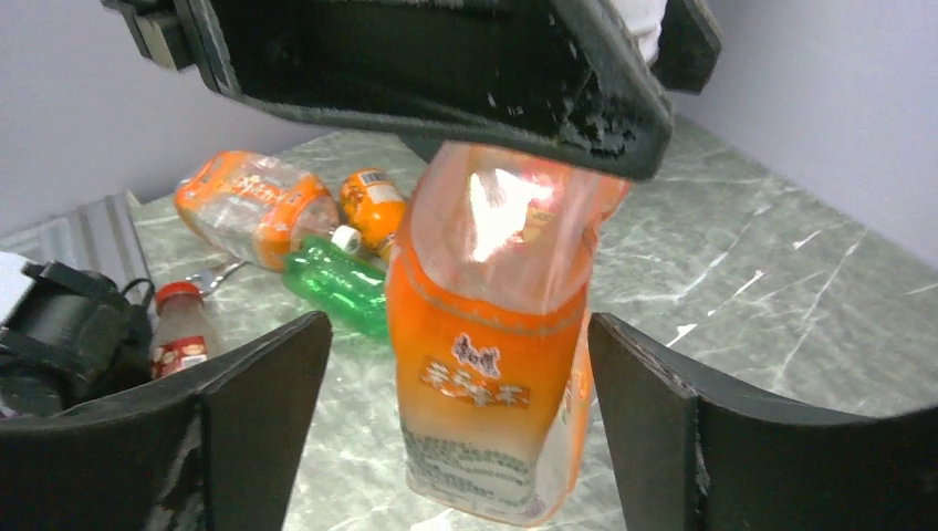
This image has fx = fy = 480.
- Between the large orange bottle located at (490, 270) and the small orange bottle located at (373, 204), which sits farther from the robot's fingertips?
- the small orange bottle
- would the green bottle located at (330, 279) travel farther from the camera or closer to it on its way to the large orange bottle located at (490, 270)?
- closer
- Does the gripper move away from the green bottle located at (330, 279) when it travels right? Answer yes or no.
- yes
